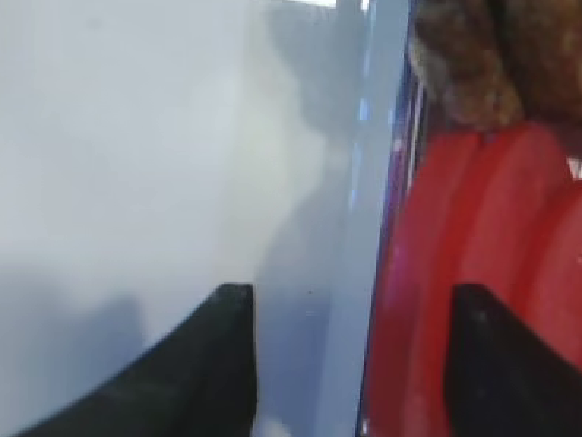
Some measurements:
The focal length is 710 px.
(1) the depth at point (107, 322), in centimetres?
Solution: 20.5 cm
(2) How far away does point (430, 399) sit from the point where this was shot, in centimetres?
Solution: 14.4 cm
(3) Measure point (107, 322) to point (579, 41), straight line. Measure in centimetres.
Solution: 14.2 cm
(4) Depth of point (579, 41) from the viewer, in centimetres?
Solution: 14.1 cm
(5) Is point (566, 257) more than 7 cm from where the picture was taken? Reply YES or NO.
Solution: YES
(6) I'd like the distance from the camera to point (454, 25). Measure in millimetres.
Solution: 138 mm
